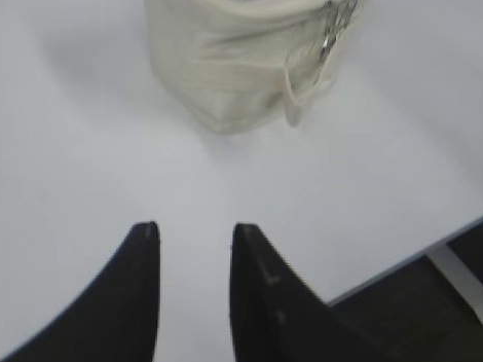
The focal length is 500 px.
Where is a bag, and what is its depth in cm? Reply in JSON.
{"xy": [255, 6], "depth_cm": 38.4}
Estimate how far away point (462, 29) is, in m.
0.58
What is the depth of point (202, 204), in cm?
42.3
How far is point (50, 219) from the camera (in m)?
0.41
